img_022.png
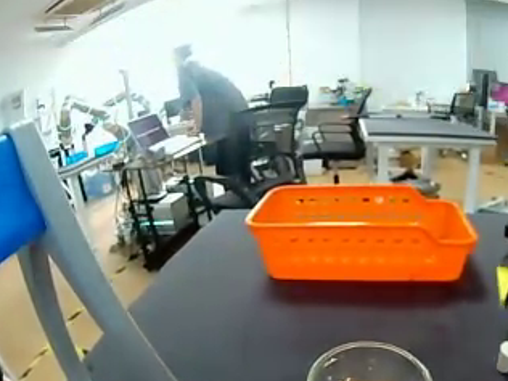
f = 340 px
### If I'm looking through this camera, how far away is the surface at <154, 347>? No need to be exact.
~37 centimetres

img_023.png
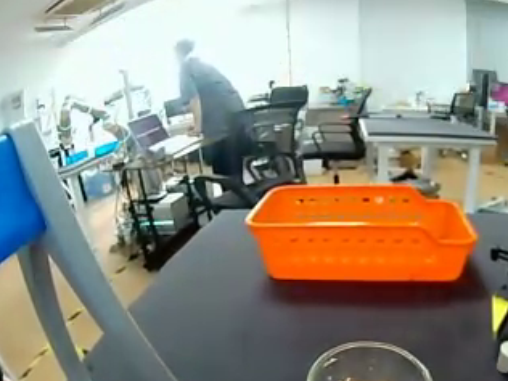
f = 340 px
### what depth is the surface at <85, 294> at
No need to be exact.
~20 centimetres

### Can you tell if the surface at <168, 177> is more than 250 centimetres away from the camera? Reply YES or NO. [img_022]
YES

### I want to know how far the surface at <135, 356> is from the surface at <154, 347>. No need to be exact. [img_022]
~18 centimetres

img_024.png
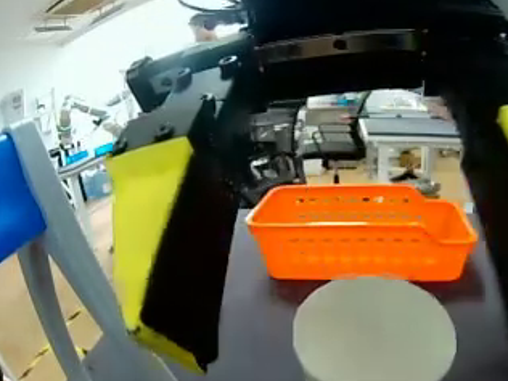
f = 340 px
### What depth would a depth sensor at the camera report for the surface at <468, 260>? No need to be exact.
~41 centimetres

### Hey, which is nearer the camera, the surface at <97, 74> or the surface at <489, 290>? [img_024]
the surface at <489, 290>

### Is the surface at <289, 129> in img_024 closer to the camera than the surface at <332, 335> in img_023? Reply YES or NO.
NO

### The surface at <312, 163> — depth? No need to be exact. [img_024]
~337 centimetres

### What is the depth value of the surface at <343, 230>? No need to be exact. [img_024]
~39 centimetres

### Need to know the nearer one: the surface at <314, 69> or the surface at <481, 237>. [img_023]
the surface at <481, 237>

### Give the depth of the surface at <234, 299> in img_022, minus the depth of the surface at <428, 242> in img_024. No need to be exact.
7 centimetres

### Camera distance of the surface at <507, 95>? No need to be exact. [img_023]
~386 centimetres

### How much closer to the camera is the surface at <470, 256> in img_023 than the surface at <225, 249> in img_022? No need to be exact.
14 centimetres

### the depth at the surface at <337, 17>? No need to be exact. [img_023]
~459 centimetres

